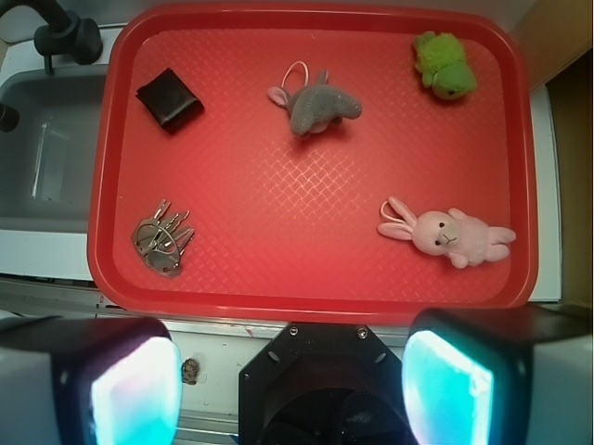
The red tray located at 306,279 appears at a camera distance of 28.4 cm.
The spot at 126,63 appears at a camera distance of 30.5 cm.
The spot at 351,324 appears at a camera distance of 26.6 cm.
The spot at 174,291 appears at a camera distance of 28.3 cm.
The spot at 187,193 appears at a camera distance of 29.4 cm.
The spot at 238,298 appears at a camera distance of 28.0 cm.
